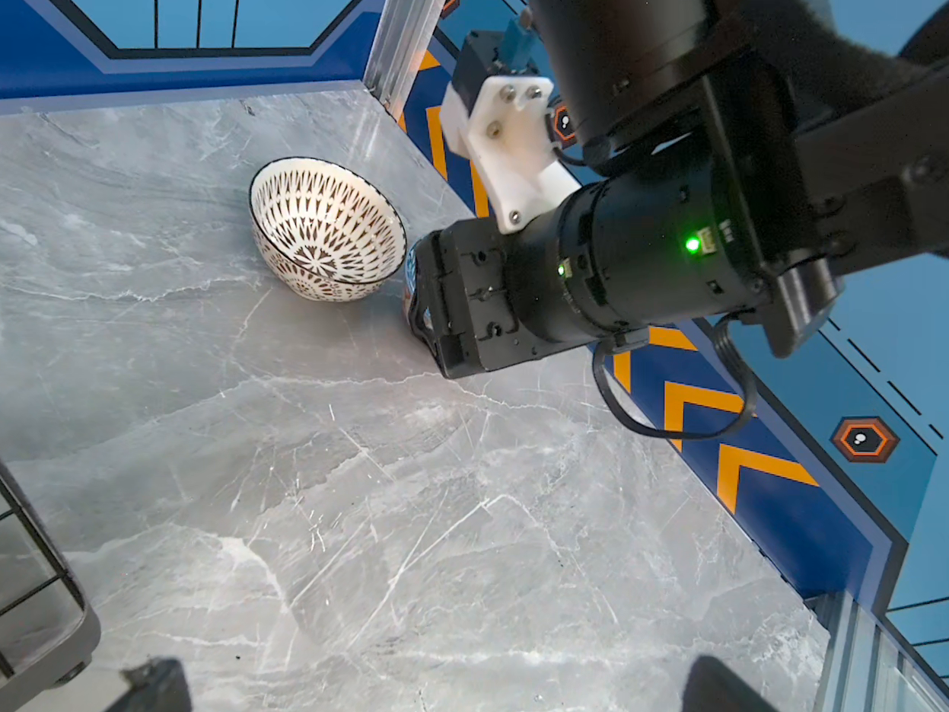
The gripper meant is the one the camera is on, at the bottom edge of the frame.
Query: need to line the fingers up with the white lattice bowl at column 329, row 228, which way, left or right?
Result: left
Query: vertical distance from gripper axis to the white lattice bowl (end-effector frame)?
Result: up 0.6 inches
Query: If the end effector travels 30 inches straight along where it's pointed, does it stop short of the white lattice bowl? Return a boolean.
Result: false
